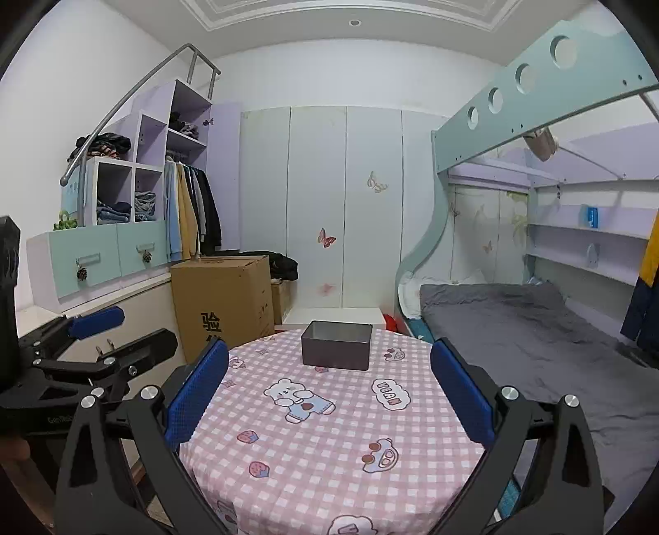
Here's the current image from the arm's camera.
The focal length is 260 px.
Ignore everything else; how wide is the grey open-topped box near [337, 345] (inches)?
It measures about 5.6 in.
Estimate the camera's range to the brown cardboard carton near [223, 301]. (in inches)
I'd say 42.2 in.
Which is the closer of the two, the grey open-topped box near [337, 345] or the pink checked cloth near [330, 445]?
I'd say the pink checked cloth.
